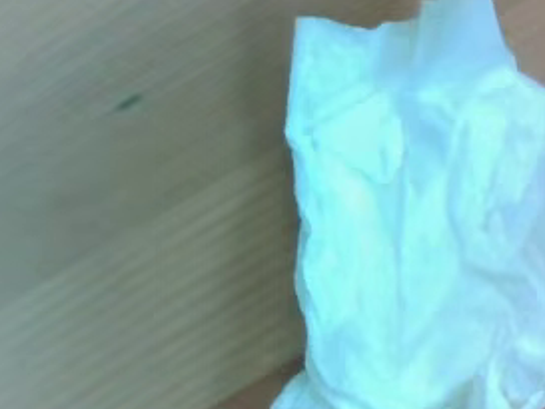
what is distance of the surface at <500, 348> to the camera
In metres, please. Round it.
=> about 0.22 metres
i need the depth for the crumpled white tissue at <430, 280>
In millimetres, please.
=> about 219 millimetres
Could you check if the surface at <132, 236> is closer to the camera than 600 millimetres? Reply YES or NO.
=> YES
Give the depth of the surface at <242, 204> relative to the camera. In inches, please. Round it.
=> about 10 inches
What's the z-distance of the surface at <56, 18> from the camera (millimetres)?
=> about 243 millimetres
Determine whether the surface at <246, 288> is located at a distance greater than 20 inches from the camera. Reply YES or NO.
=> NO
